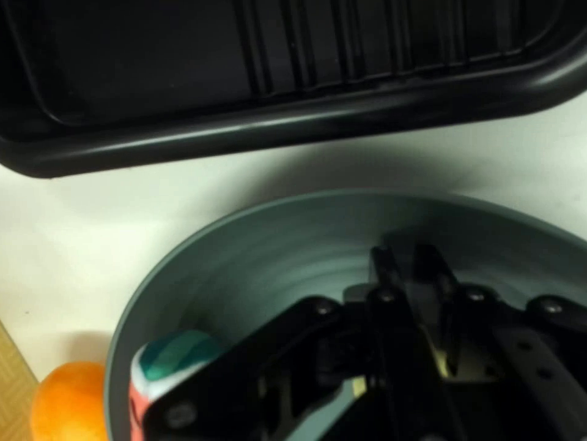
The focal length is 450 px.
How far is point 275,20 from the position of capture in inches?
6.42

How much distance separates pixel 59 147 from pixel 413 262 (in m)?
0.143

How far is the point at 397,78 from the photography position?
0.156 metres

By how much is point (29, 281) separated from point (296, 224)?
0.544 ft

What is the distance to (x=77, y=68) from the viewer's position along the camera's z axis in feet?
0.633

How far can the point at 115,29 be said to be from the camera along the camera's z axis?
182mm

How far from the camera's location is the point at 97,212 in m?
0.220

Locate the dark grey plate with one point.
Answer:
[267,263]

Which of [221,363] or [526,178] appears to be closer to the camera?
[221,363]

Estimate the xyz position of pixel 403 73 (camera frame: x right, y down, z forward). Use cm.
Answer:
(3.9, -5.2, 15.6)

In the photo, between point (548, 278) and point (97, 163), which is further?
point (97, 163)

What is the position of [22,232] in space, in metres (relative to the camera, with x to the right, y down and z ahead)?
(-0.138, 0.006, 0.238)

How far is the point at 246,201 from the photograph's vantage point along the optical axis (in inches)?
7.68

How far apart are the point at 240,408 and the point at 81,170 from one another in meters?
0.130

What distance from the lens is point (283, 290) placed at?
19.8 cm

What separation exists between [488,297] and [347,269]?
7.2 centimetres

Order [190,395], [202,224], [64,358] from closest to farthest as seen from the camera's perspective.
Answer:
[190,395] < [202,224] < [64,358]

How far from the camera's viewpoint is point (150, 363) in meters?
0.172
